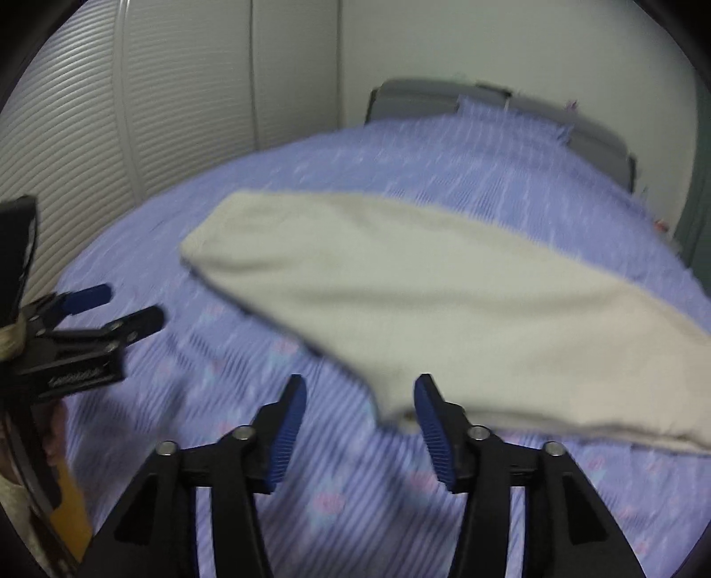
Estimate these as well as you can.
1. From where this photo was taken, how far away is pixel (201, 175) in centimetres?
67.0 centimetres
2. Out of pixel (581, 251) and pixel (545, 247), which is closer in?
pixel (545, 247)
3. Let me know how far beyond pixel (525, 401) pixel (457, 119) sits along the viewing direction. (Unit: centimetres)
90.9 centimetres
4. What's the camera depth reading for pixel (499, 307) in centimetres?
23.1 centimetres
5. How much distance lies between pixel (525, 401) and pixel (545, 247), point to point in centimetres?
21.7 centimetres
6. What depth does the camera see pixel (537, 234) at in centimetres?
34.1 centimetres
